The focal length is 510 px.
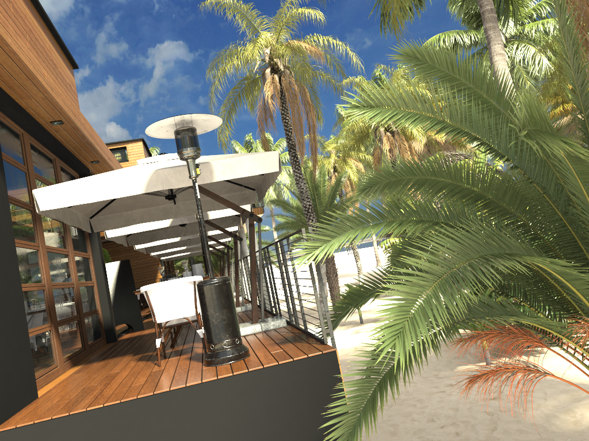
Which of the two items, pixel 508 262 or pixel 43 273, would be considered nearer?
pixel 508 262

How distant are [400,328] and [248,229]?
20.5 metres

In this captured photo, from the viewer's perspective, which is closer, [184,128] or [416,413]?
[184,128]

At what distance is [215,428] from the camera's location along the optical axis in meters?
3.78

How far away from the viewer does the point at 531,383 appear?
13.3 ft

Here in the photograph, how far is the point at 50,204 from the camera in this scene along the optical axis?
4813 millimetres

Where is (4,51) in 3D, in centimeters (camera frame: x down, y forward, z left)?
(-137, 439, 249)

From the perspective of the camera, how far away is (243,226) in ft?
89.7

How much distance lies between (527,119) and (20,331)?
167 inches

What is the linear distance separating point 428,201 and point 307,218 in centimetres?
1548

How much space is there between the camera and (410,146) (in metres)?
21.9

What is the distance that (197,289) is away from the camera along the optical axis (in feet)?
14.6

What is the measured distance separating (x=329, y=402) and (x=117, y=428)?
1572mm

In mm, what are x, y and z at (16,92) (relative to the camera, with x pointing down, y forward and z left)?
(-1210, 5221, 2841)

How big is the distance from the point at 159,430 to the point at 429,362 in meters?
7.83

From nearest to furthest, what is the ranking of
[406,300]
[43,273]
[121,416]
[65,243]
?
1. [406,300]
2. [121,416]
3. [43,273]
4. [65,243]

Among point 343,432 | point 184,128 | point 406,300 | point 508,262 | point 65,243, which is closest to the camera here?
point 406,300

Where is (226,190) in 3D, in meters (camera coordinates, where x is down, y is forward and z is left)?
(-0.29, 7.38, 0.99)

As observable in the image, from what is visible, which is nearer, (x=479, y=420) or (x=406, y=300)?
(x=406, y=300)

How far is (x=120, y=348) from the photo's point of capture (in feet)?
23.4

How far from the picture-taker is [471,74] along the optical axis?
4608 mm

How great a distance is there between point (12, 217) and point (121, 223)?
2117 millimetres

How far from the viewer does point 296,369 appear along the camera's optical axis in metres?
3.93
